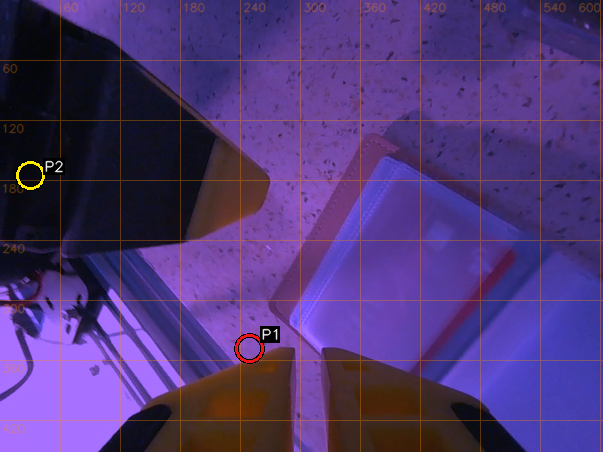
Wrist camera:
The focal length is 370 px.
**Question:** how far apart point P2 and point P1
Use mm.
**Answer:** 149

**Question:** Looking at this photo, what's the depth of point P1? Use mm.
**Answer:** 217

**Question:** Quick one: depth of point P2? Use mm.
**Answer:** 102

